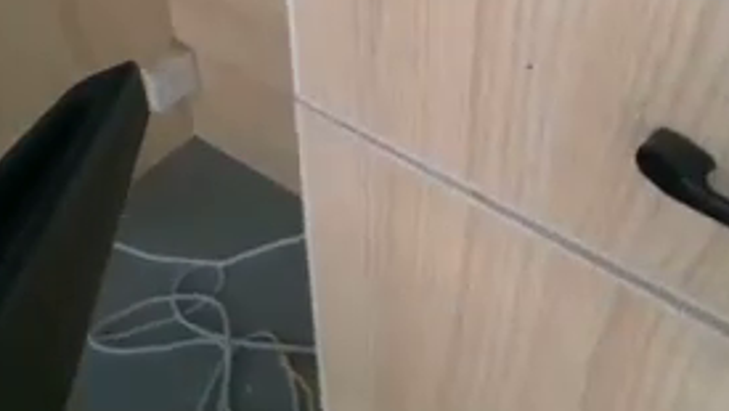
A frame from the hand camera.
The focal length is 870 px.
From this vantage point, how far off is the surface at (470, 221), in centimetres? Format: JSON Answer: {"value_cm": 37.7}
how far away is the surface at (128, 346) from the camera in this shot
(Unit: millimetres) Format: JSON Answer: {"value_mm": 1246}
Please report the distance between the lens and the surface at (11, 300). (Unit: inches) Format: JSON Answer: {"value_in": 3.2}
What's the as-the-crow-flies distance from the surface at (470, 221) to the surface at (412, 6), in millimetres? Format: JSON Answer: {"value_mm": 109}
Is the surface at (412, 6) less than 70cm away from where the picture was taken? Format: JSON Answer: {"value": true}
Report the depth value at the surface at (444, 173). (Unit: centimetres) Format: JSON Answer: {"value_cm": 36.4}
